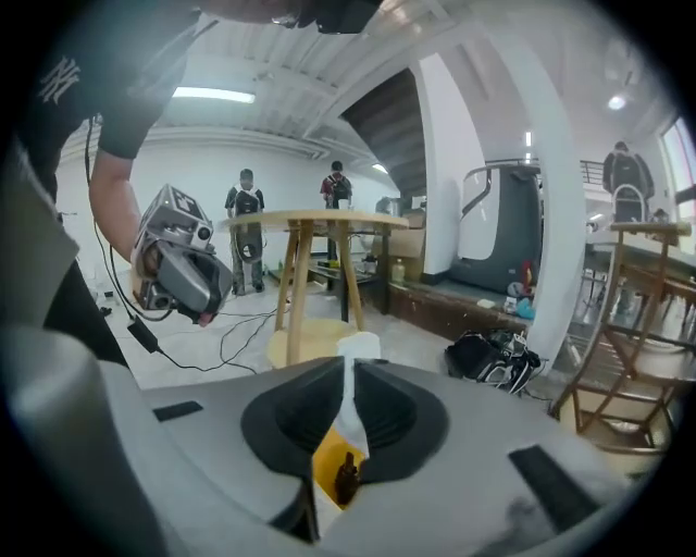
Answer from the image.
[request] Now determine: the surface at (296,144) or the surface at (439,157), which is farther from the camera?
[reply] the surface at (296,144)
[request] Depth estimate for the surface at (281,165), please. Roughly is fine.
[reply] 2.9 meters
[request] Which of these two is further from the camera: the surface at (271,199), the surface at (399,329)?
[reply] the surface at (271,199)
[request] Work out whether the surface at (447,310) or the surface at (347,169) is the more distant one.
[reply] the surface at (347,169)
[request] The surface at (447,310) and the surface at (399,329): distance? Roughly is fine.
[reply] 0.4 meters
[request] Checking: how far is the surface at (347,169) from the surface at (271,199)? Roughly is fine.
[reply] 2.1 meters
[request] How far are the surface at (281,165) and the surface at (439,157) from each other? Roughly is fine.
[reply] 3.0 meters
